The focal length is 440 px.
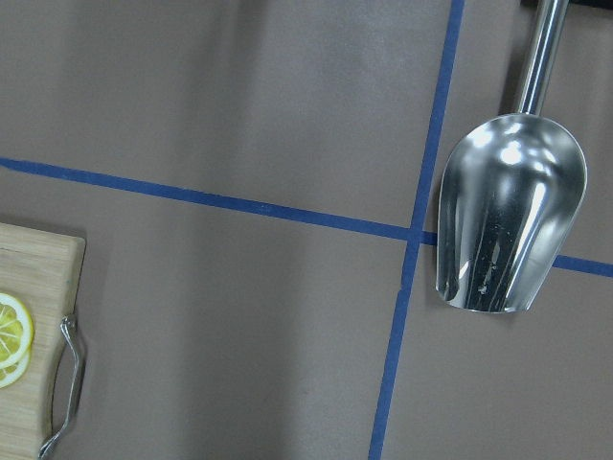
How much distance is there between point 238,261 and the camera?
35.6cm

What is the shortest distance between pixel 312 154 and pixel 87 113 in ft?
0.616

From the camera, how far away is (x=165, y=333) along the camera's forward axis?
0.358m

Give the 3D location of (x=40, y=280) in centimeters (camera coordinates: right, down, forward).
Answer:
(-20.8, 4.0, 34.5)

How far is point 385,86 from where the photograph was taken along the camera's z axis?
1.150 ft

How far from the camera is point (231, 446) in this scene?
0.355 metres

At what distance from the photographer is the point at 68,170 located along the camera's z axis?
362 millimetres

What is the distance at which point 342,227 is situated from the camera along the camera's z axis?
1.155 feet

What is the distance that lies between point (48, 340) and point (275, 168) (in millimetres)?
223

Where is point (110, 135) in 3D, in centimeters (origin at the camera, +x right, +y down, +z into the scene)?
(-16.1, -7.6, 36.1)

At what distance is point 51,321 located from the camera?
0.346 meters

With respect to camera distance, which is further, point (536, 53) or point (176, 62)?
point (176, 62)

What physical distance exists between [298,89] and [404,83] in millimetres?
84

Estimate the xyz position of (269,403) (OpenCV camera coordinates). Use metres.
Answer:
(-0.030, 0.140, 0.354)

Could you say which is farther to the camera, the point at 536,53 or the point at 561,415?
the point at 561,415

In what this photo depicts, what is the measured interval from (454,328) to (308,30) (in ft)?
0.862

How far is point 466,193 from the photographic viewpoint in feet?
1.054

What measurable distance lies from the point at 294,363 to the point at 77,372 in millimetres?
174

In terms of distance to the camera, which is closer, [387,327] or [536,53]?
[536,53]

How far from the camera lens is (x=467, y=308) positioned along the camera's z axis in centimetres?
33.7

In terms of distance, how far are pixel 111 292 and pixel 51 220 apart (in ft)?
0.255
